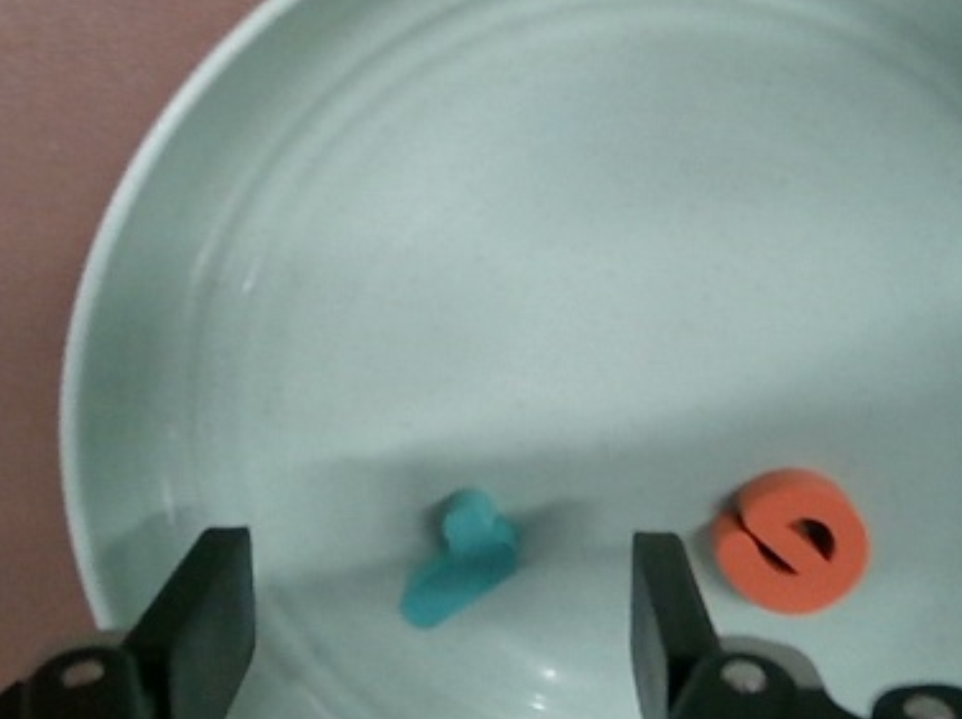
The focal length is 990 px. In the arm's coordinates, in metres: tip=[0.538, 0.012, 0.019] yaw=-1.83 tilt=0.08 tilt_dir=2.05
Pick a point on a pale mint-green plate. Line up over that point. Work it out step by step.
Pale mint-green plate: pixel (644, 179)
Spot straight below the gripper: (457, 529)
Gap right in the picture ~ 0.034 m
Gap up in the picture ~ 0.065 m
Picture right, in the arm's axes = (cos(yaw), sin(yaw)) = (cos(-1.83), sin(-1.83)) = (-0.256, -0.967)
Picture up, in the arm's axes = (-sin(yaw), cos(yaw)) = (0.967, -0.256)
Move = gap right * picture right + gap up * picture up = 0.034 * (-0.256, -0.967) + 0.065 * (0.967, -0.256) = (0.054, -0.050) m
Goal = tip + move = (0.538, 0.012) + (0.054, -0.050) = (0.592, -0.038) m
Length of the move = sqrt(0.054**2 + (-0.050)**2) = 0.074 m
Already lined up (within 0.02 m)? 0.074 >= 0.02, so no
